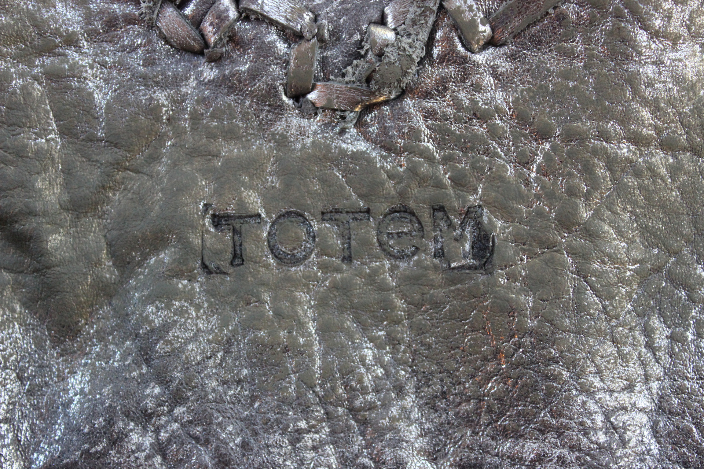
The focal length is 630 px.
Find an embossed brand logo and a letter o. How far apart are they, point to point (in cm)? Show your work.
Embossed brand logo: at (390, 235), depth ≈ 7.0 cm
Letter o: at (304, 245), depth ≈ 6.9 cm
Offset across the image ≈ 1.0 cm
Depth offset = 7.0 - 6.9 = 0.1 cm
Straight-line distance = √(offset across the image² + depth offset²) = √(1.0² + 0.1²) = 1.0 cm
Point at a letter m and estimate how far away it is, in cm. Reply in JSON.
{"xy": [462, 240], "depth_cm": 6.9}
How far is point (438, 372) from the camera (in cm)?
6.9
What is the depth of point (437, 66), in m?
0.07
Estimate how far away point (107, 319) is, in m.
0.07
